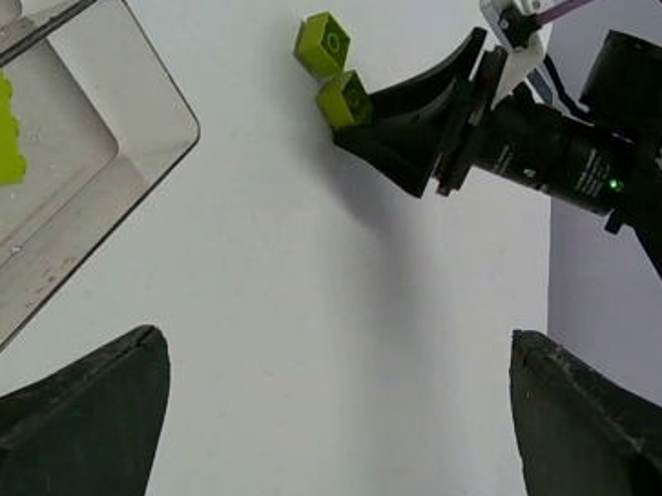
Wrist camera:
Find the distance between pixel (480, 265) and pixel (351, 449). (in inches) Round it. 12 in
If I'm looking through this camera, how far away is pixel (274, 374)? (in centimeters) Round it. 48 cm
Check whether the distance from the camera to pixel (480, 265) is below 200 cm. yes
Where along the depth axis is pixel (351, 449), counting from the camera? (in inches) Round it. 21 in
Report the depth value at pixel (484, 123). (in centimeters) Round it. 48 cm
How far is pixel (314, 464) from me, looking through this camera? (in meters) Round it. 0.50 m
